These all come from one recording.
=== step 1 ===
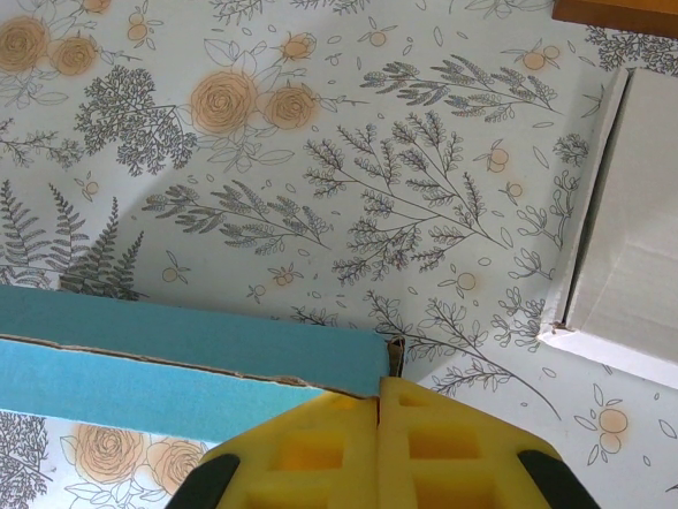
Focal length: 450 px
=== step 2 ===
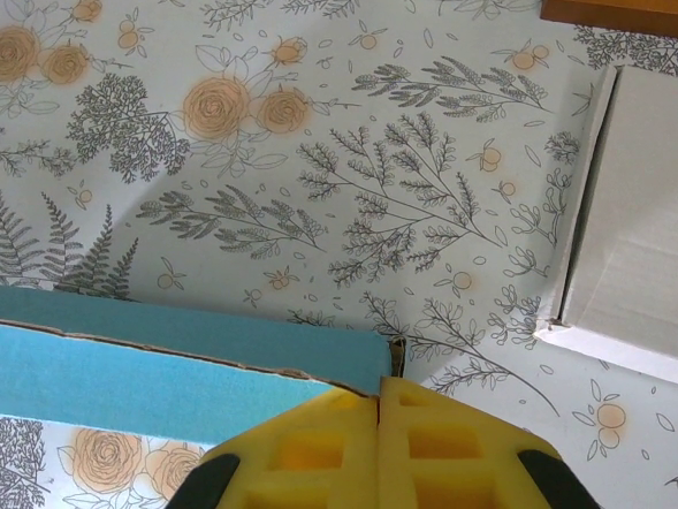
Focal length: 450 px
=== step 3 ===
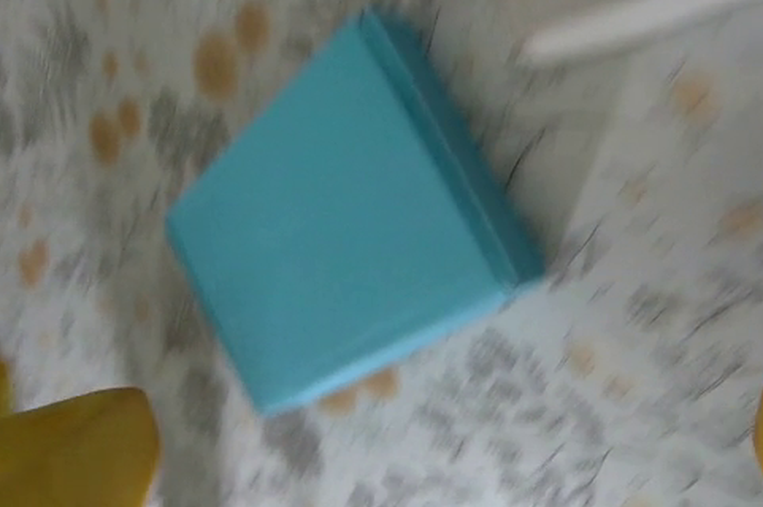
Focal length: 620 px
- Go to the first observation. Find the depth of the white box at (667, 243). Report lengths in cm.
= 19.4
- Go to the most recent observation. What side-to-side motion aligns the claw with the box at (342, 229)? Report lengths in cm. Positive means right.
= -4.8
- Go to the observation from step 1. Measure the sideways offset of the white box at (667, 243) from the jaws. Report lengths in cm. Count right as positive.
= 12.9
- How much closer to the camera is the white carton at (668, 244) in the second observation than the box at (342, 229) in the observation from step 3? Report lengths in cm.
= 8.6
